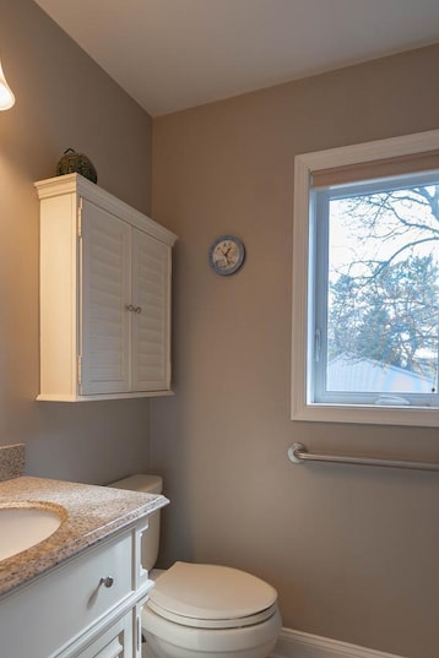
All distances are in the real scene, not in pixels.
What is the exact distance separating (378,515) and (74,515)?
3.77 feet

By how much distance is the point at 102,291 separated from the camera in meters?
1.47

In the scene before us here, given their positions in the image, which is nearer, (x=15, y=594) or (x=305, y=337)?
(x=15, y=594)

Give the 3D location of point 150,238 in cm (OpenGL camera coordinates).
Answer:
(-27, 34, -175)

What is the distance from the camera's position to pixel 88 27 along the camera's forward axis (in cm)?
163

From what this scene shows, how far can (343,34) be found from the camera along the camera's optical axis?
1.60 m

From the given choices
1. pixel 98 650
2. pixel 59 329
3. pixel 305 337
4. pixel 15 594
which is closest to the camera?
pixel 15 594

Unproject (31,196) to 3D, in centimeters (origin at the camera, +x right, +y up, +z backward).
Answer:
(-60, 40, -142)

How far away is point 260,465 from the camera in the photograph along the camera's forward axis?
1693mm

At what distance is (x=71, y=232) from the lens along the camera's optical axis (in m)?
1.38

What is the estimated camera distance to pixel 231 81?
72.9 inches

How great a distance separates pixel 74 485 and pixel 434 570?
132 cm

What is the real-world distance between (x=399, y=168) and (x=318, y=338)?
27.5 inches

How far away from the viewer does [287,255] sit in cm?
173

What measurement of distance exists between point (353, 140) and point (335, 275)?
0.51 meters

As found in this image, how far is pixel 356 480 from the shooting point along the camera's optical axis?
1.53 m

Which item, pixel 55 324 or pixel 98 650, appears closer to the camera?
pixel 98 650

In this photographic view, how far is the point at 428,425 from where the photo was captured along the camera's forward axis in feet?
4.75

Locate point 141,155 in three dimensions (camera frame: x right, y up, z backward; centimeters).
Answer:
(-34, 75, -201)

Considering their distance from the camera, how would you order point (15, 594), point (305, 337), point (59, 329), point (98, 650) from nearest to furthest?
1. point (15, 594)
2. point (98, 650)
3. point (59, 329)
4. point (305, 337)

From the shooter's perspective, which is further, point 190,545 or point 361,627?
point 190,545

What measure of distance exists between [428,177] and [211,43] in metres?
0.94

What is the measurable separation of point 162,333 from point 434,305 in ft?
3.58
